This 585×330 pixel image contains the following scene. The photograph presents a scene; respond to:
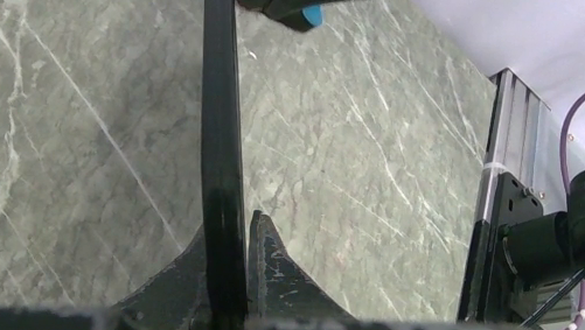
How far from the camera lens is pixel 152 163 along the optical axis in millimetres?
336

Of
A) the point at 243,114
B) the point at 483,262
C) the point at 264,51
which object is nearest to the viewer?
the point at 243,114

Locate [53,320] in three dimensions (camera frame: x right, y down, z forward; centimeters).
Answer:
(-1.6, 1.1, 3.4)

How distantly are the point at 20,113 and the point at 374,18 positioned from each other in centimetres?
39.3

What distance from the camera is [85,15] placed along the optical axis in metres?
0.35

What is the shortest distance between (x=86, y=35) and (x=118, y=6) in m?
0.04

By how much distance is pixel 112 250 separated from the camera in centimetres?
29.8

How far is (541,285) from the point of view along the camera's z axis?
0.50 metres

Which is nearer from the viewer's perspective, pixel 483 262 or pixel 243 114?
pixel 243 114

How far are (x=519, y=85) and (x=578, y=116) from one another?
0.339 feet

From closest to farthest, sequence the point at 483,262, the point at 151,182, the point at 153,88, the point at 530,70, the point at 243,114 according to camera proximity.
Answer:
the point at 151,182 → the point at 153,88 → the point at 243,114 → the point at 483,262 → the point at 530,70

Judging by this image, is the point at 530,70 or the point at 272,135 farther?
the point at 530,70

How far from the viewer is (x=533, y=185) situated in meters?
0.61

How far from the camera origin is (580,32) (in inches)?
25.12

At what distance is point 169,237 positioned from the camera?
1.063 feet

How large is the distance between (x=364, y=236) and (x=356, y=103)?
134mm

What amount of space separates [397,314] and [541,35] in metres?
0.44

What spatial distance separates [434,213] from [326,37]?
20.2 cm

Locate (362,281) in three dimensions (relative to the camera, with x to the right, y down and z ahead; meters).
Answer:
(0.055, 0.093, 0.405)

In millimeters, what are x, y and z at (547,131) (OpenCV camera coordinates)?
(344, -46, 696)

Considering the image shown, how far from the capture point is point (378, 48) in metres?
0.55

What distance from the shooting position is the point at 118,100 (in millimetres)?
340

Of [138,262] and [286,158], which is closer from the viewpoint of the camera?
[138,262]
